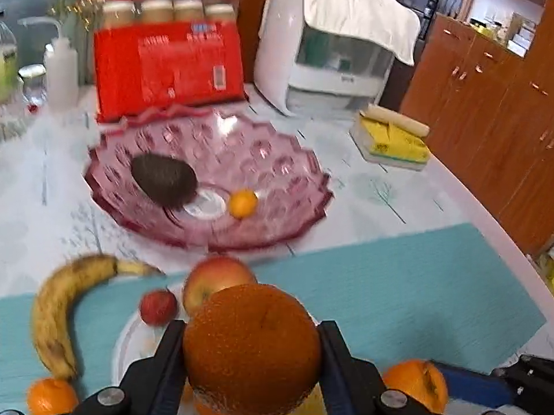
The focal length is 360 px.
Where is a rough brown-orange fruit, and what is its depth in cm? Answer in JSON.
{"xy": [250, 340], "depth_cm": 9.6}
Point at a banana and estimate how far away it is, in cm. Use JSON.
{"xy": [83, 273], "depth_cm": 29.9}
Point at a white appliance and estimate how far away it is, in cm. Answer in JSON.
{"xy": [311, 71], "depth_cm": 58.2}
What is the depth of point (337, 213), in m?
0.477
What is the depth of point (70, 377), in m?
0.240
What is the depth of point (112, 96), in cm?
50.0
